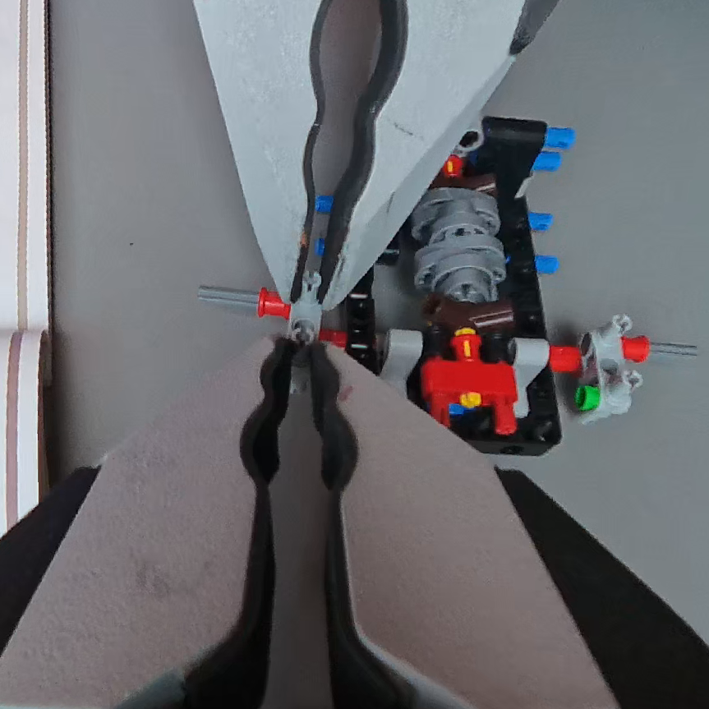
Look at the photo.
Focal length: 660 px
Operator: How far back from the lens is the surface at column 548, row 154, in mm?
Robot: About 196 mm.
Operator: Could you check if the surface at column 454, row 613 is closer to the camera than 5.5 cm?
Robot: No.
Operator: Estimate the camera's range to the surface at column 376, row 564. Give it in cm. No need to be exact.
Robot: About 8 cm.
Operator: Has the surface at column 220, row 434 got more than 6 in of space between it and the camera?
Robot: No.
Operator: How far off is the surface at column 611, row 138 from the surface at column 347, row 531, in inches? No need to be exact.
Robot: About 8 in.
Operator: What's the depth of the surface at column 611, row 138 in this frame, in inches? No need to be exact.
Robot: About 10 in.
